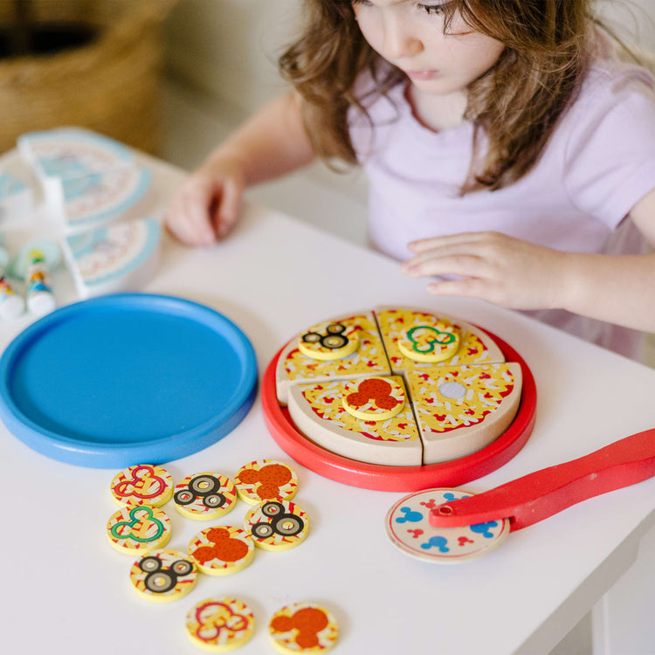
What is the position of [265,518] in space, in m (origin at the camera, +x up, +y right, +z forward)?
(-0.13, -0.04, 0.54)

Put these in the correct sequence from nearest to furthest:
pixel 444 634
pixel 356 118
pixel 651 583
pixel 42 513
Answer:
pixel 444 634, pixel 42 513, pixel 651 583, pixel 356 118

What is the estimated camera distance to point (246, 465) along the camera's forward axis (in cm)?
59

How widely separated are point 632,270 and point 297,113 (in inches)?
19.0

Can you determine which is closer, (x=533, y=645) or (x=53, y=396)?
(x=533, y=645)

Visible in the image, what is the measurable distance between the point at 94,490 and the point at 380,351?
0.24 meters

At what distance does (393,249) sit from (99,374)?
409mm

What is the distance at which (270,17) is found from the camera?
5.32ft

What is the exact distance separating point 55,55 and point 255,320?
3.32 feet

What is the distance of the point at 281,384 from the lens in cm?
62

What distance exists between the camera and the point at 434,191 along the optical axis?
0.89 meters

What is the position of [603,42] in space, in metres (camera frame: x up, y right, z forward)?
(0.27, 0.26, 0.78)

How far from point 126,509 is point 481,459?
9.7 inches

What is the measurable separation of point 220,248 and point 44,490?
34 cm

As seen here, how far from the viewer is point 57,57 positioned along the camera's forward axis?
1435 millimetres

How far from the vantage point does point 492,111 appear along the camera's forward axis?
77 centimetres

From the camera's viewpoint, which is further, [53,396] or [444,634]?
[53,396]

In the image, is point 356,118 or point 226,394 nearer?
point 226,394

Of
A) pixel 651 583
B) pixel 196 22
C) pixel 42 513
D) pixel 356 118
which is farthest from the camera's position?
pixel 196 22

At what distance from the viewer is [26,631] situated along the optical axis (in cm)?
48

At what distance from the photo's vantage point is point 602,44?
2.56 feet

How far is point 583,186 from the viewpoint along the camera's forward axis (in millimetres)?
779

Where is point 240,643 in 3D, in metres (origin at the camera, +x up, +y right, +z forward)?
(-0.18, -0.05, 0.47)
